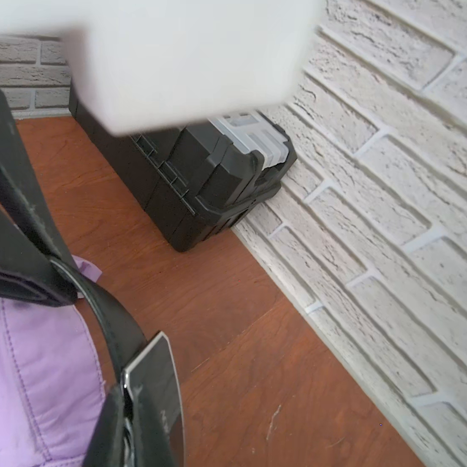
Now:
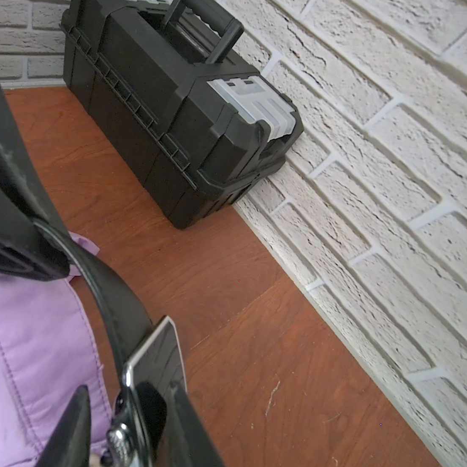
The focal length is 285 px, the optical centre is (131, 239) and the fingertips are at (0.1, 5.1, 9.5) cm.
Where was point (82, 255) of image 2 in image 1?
[88, 286]
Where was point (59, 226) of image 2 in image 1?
[69, 260]
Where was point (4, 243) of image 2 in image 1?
[26, 278]
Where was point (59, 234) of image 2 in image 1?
[70, 268]
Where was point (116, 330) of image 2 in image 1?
[117, 351]
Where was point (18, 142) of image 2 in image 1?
[40, 197]
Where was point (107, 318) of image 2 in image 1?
[109, 340]
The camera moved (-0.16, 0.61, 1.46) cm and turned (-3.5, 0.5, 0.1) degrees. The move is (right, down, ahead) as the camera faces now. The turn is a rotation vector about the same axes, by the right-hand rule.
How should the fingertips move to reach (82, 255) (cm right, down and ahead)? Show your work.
Match in image 1: (88, 286)
Lens distortion: small, but non-square pixels can throw off triangulation
Estimated depth ~ 9.2 cm
Right of the camera = (x - centre x) * depth / focal length = (82 - 131) * 9.2 / 285 = -1.6 cm
Down from the camera = (y - centre y) * depth / focal length = (255 - 239) * 9.2 / 285 = 0.5 cm
Offset = (right, down, depth) - fingertips = (-1.6, 0.5, 9.2) - (0.1, 5.1, 9.5) = (-1.7, -4.6, -0.3) cm
Is that point where the fingertips would close? no
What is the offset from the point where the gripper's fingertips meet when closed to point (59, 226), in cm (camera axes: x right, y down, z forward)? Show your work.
Match in image 1: (69, 260)
Lens distortion: small, but non-square pixels can throw off triangulation
Estimated depth ~ 9.5 cm
Right of the camera = (x - centre x) * depth / focal length = (59 - 131) * 9.5 / 285 = -2.4 cm
Down from the camera = (y - centre y) * depth / focal length = (226 - 239) * 9.5 / 285 = -0.4 cm
Offset = (right, down, depth) - fingertips = (-2.4, -0.4, 9.5) - (0.1, 5.1, 9.5) = (-2.5, -5.5, 0.0) cm
Is that point where the fingertips would close? no
